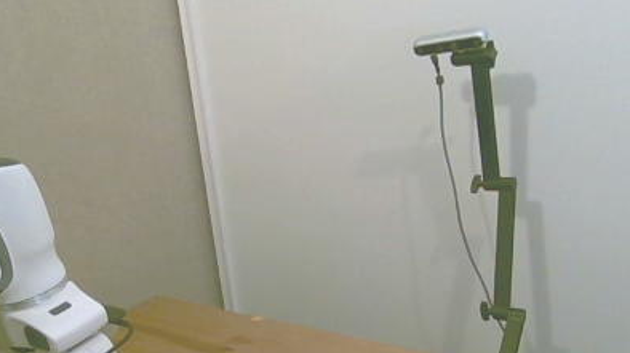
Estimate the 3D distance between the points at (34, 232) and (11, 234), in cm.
2.2
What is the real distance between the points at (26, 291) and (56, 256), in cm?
4.9
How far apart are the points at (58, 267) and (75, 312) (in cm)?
5.2
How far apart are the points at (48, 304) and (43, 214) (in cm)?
8.7
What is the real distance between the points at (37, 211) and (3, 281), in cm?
7.6
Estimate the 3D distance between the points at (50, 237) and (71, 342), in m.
0.105
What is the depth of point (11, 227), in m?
0.577
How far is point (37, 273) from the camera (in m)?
0.602
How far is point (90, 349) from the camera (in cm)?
59.7
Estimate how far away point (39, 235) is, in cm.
59.7
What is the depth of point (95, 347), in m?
0.600
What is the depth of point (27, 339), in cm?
59.8
